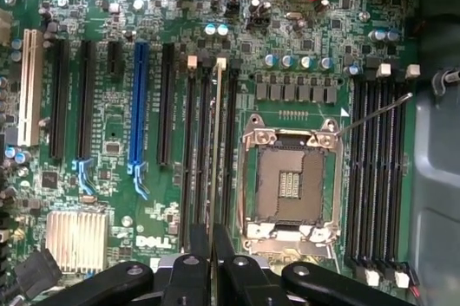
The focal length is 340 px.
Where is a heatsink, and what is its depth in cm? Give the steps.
Location: (75, 233)
Edges: (76, 211), (76, 272)
Size in the image = 272 - 211 = 61 px
Actual size ~ 4.6 cm
Depth = focal length * actual size / size in the image = 340 * 4.6 / 61 = 25.6 cm
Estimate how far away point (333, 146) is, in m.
0.26
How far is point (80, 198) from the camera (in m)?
0.26
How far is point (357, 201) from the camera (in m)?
0.25
